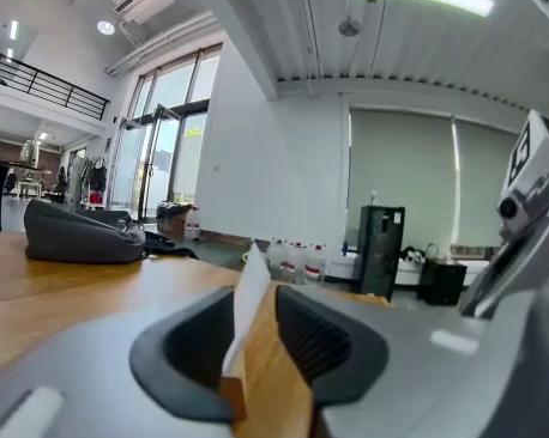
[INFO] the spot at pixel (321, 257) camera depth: 232 cm
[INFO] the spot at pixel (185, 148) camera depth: 332 cm
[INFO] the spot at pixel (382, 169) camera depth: 240 cm
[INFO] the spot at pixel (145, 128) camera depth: 368 cm
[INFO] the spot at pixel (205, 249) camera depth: 230 cm
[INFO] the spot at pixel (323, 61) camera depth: 188 cm
